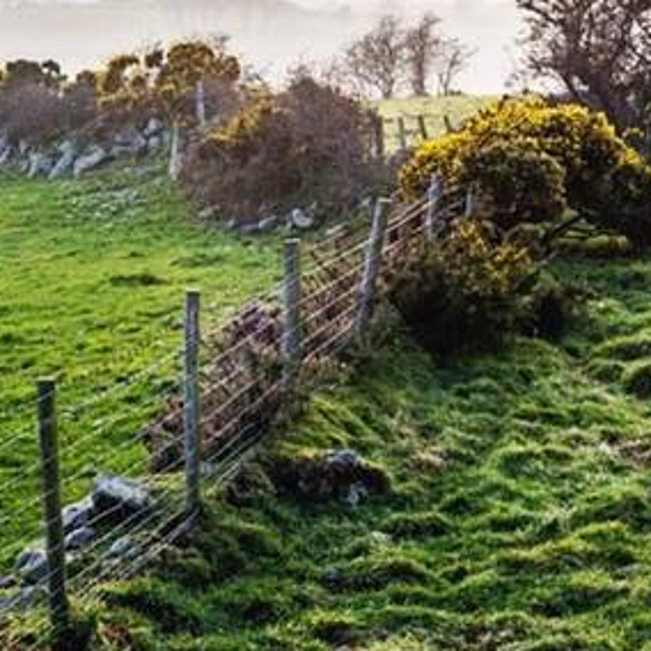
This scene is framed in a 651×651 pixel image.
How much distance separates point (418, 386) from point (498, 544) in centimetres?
364

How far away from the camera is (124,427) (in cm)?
1352

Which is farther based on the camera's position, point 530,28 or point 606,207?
point 530,28

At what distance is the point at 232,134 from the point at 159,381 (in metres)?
13.2

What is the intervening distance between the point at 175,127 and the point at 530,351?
18740 mm

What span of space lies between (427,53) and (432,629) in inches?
2072

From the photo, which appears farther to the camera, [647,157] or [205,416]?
[647,157]

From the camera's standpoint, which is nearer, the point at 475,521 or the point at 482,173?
the point at 475,521

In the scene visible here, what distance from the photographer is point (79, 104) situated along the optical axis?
36.8 metres

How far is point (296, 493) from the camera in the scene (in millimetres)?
10958

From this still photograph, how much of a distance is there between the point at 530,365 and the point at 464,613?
586 centimetres

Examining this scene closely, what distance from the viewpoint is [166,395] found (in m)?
13.5

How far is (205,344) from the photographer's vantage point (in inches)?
563

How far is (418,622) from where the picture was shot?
30.2ft

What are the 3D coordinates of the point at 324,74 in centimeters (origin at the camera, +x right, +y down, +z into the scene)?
(-5, -759, 3411)

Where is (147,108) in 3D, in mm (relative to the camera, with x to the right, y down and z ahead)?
(-5540, -6756, 34821)

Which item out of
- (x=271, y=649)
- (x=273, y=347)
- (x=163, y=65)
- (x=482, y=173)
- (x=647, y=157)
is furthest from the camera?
(x=163, y=65)

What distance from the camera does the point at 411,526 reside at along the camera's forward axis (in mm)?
10730

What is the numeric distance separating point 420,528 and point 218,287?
9.61 meters

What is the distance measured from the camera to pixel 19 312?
64.2ft

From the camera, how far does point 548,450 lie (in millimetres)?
12411

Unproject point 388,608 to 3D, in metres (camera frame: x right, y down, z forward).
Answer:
(0.49, 2.27, 9.35)

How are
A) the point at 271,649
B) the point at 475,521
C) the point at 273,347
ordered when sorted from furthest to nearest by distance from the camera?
the point at 273,347 → the point at 475,521 → the point at 271,649
